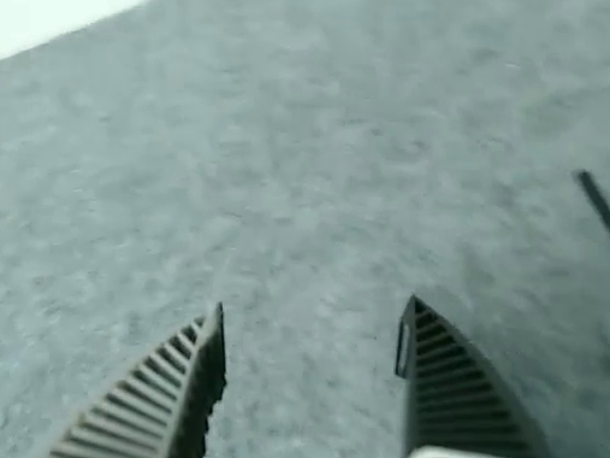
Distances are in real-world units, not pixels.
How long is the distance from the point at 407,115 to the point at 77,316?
8.62 inches

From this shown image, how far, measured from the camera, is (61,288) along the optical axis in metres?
0.321

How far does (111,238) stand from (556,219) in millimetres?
245

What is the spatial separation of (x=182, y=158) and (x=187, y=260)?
0.250 ft

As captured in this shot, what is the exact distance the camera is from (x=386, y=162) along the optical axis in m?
0.293

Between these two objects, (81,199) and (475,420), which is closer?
(475,420)

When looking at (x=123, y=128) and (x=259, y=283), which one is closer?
(x=259, y=283)

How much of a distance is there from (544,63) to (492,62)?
0.085 ft

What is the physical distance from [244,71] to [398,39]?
0.103 meters

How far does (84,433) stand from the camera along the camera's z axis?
8.4 centimetres

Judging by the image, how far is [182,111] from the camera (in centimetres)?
36.6

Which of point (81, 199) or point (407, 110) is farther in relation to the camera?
point (81, 199)

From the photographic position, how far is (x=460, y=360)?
0.105 metres

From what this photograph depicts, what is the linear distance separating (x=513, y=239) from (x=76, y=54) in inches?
14.53

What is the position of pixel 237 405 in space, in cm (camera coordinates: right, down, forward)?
(-3.1, 8.2, 25.1)

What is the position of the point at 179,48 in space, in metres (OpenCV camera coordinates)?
(-0.093, -0.134, 0.399)

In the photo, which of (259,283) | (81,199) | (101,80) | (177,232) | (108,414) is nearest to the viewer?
(108,414)

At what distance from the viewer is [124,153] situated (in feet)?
1.191

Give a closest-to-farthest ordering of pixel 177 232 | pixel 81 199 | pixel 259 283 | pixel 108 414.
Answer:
pixel 108 414, pixel 259 283, pixel 177 232, pixel 81 199

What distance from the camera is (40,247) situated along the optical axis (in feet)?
1.129

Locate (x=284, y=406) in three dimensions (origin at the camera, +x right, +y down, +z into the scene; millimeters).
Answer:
(-9, 80, 244)

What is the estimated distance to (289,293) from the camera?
10.69 inches

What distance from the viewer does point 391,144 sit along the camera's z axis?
0.298m
